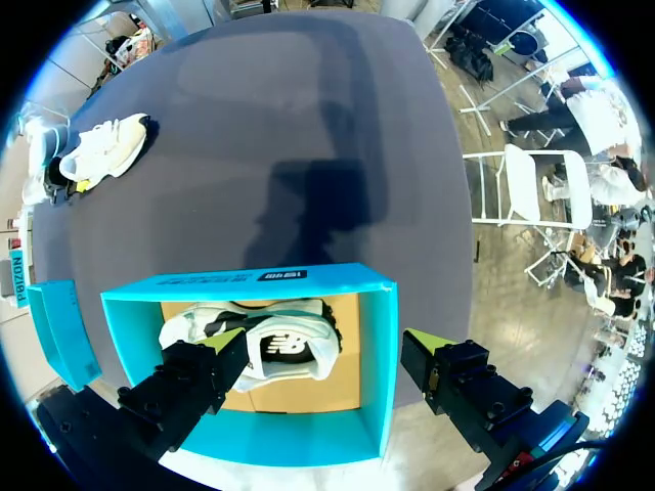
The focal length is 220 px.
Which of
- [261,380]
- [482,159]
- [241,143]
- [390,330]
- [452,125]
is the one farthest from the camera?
[482,159]

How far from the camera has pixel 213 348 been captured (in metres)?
0.080

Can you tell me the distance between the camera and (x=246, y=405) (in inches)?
12.80

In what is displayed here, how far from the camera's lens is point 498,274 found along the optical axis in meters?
1.238

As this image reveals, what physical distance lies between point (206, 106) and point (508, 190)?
190.5 cm

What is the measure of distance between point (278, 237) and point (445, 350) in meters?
0.281

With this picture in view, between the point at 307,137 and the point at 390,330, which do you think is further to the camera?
the point at 307,137

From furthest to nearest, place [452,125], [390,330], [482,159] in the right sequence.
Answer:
[482,159], [452,125], [390,330]

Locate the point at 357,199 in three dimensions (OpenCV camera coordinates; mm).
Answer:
(49, -78, 326)

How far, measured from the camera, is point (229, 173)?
307 mm

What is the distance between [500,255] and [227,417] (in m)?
1.790

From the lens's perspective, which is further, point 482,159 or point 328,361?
point 482,159

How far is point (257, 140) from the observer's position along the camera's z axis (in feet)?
1.006

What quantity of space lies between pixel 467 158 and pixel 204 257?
1.539 meters

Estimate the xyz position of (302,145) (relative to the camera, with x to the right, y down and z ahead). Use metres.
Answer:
(-0.037, -0.165, 0.314)

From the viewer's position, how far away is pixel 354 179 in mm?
324

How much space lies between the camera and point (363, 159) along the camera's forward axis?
12.71 inches

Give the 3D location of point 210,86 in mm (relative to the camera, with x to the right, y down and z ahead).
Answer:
(-228, -323, 289)

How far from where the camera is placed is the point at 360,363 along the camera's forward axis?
1.112 ft

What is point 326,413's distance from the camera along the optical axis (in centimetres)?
33.5

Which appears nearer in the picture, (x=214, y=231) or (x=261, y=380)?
(x=261, y=380)

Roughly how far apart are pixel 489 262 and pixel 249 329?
1.593 m

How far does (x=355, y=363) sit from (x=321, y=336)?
149mm
